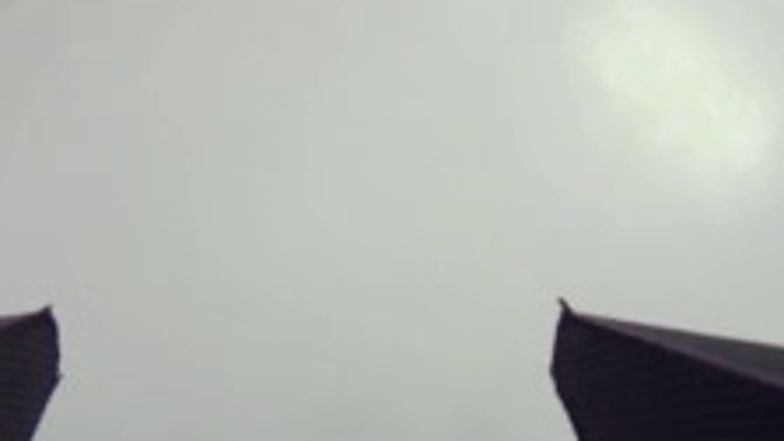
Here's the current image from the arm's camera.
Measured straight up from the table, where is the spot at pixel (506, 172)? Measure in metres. 0.000 m.
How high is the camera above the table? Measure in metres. 0.181 m.
